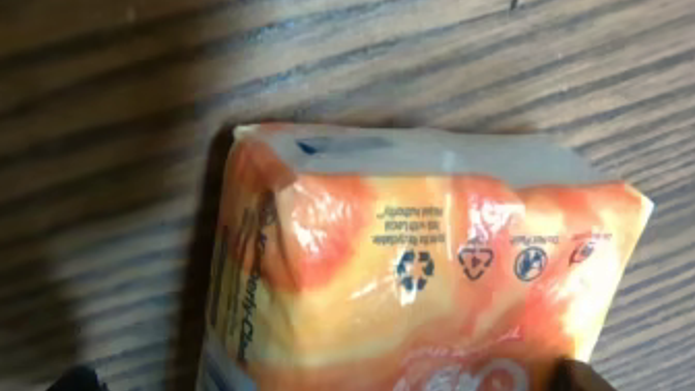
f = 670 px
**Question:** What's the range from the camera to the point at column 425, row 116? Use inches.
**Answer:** Roughly 4.0 in

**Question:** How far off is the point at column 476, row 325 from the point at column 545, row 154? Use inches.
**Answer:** Roughly 1.2 in

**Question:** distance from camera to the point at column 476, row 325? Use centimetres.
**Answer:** Roughly 8.3 cm

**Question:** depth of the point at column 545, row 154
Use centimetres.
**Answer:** Roughly 9.9 cm

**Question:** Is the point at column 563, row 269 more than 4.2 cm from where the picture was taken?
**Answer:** Yep

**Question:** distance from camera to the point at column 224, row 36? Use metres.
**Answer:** Roughly 0.087 m

